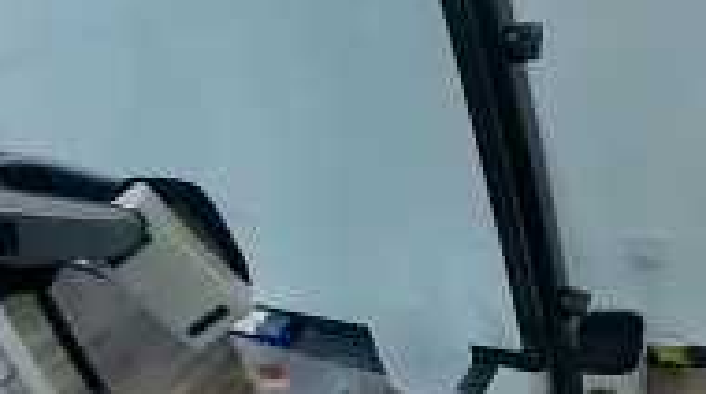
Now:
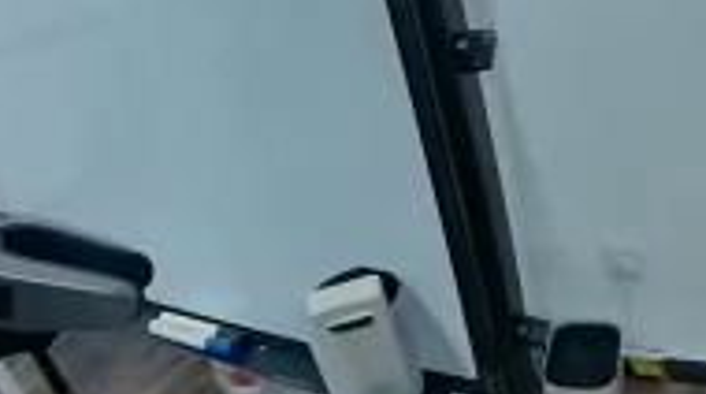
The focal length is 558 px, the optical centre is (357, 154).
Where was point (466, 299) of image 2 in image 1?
[514, 275]
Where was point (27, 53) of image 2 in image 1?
[72, 55]
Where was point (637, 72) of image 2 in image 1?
[655, 63]
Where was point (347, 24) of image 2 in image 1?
[401, 20]
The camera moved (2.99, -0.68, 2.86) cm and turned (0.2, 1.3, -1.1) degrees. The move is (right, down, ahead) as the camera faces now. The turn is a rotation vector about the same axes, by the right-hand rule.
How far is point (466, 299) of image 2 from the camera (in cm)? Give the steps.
Same point in image 1: (514, 275)
Lens distortion: small
With the camera's turn undone = (514, 275) rotated by (-0.2, -1.3, 1.1) degrees = (498, 279)
Parallax in x = 498 − 466 = 32 px
Pixels from centre = 498 − 357 = 141 px
Depth = (focal length × move right − pixels from centre × move ahead) / parallax = (558 × 2.99 − 141 × 2.86) / 32 = (1668.42 − 403.26) / 32 = 1265.16 / 32 = 39.5 cm
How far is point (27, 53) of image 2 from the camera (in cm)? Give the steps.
Same point in image 1: (72, 55)
Lens distortion: too large to triangulate
Depth ≈ 62.3 cm
